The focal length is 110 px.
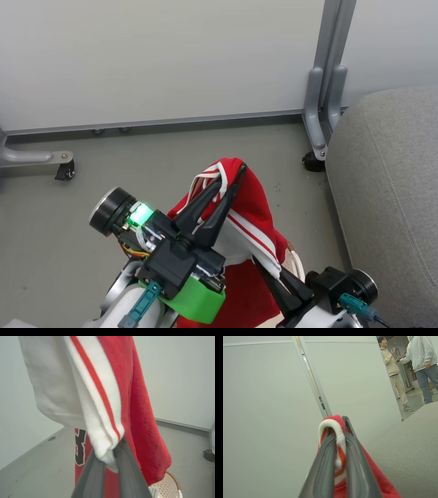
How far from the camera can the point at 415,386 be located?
4.109m

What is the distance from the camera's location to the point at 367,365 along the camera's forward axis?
3.832 ft

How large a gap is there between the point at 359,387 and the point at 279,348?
29.63 inches

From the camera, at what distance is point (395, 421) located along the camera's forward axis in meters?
1.297

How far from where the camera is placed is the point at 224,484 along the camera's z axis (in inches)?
22.04

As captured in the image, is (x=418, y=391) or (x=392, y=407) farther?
(x=418, y=391)

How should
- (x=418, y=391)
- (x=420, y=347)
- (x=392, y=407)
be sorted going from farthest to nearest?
(x=418, y=391)
(x=420, y=347)
(x=392, y=407)

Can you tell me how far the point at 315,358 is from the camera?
0.883 meters

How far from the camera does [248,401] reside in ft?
2.111

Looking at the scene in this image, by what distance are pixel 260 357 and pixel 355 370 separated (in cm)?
79.6

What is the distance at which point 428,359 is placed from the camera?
155.5cm

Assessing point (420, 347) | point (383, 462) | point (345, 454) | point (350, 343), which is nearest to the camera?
point (345, 454)

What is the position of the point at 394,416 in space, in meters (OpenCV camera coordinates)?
(0.785, -0.007, 1.294)

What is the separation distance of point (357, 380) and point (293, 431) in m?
0.759

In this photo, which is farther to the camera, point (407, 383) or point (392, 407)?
point (407, 383)

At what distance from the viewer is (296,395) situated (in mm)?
781

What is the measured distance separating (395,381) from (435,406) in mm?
1511

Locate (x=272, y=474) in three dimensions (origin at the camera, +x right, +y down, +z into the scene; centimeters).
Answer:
(-34.4, 33.9, 66.7)

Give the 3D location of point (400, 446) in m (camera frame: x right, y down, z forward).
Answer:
(0.368, 0.157, 0.552)

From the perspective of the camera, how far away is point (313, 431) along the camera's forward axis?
815 millimetres

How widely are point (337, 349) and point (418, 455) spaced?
101.7cm

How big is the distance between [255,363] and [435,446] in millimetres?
1058

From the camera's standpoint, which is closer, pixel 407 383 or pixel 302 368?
pixel 302 368
